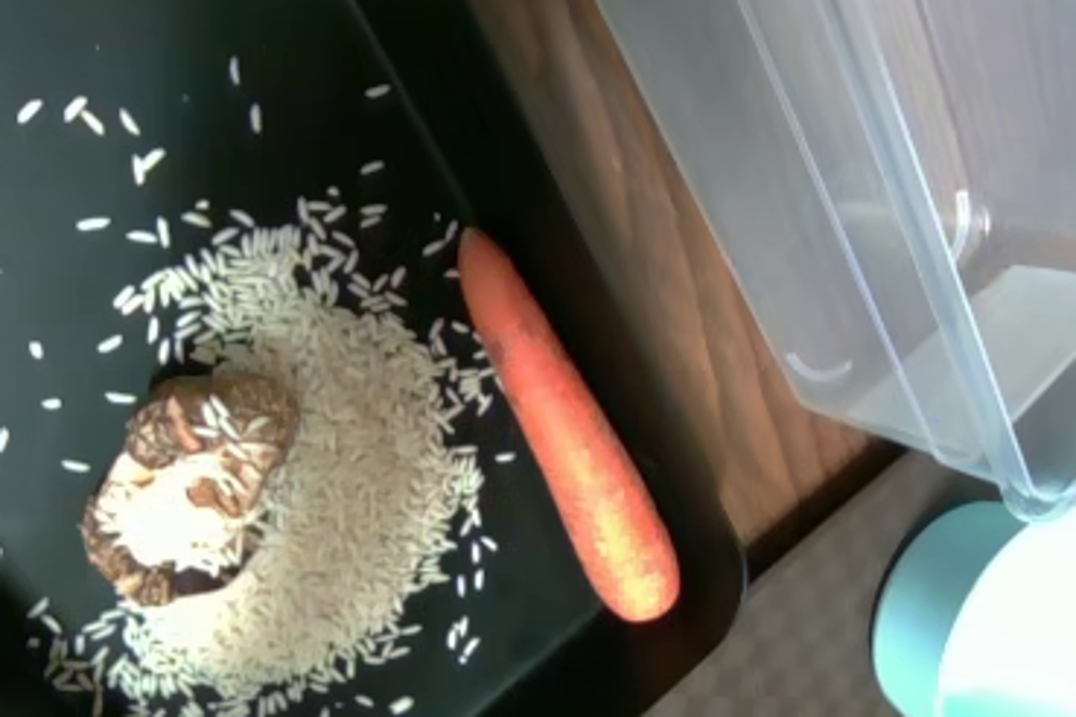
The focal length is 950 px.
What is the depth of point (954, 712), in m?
0.414
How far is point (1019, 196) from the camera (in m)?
0.344
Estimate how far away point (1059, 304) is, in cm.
33.1
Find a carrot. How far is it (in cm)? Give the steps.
Position in the image: (599, 494)
Edges: (466, 232), (658, 615)
Apparent size = √((658 - 466)² + (615 - 232)²) = 428 px
Real size ≈ 13.3 cm
Depth = focal length · real size / apparent size = 950 · 13.3 / 428 = 29.5 cm
